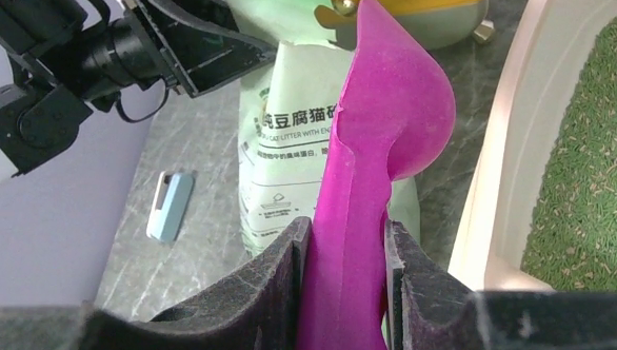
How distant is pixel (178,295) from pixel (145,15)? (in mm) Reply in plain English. Straight-line distance, pixel (145,15) to pixel (178,295): 427 mm.
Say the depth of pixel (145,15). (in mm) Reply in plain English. The depth of pixel (145,15) is 384 mm.
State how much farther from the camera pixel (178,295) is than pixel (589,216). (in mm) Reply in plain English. In this image, pixel (178,295) is behind pixel (589,216) by roughly 339 mm.
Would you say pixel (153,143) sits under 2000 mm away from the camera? yes
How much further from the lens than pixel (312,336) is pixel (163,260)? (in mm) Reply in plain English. The distance from the camera to pixel (163,260) exceeds that to pixel (312,336) by 616 mm.
